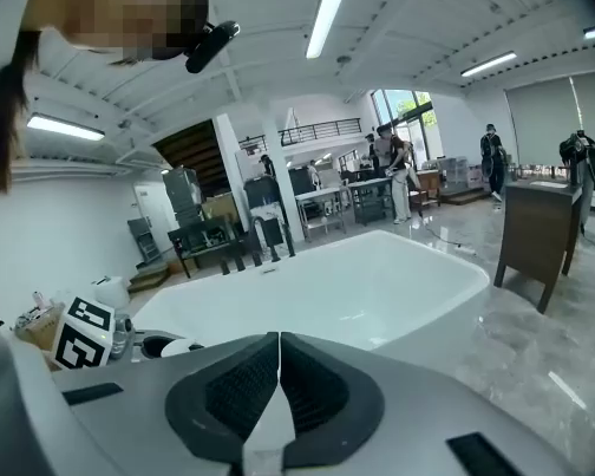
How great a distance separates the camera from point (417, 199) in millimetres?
3414

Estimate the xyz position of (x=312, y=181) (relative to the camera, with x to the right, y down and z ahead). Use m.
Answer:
(0.292, -1.092, 3.363)

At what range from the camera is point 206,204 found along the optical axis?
2878 millimetres

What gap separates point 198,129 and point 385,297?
4.115 meters

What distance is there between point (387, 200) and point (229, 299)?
3.561 meters

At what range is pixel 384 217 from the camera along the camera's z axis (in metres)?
3.414

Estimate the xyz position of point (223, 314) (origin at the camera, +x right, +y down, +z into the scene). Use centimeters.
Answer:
(-43.4, 45.7, 94.8)

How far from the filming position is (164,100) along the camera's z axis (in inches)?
76.97

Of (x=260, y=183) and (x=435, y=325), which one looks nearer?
(x=435, y=325)

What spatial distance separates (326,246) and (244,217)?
2.596 meters

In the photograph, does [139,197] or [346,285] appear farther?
[139,197]

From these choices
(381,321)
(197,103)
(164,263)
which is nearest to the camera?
(381,321)

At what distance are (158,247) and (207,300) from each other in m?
4.364

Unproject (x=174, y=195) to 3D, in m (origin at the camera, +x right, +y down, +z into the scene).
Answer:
(-2.353, -0.846, 2.926)

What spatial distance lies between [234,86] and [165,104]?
1.170 meters

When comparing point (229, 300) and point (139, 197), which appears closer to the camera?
point (229, 300)

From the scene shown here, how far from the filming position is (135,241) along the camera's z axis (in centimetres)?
322.2

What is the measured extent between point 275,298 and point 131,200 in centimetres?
475.6

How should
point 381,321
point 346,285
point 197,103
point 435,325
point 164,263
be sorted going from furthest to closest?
1. point 164,263
2. point 197,103
3. point 346,285
4. point 381,321
5. point 435,325

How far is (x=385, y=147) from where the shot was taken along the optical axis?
3.191 meters

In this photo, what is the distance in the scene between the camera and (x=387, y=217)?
10.995 ft

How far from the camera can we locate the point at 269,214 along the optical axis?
2642 mm

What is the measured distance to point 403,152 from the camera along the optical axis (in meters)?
2.578
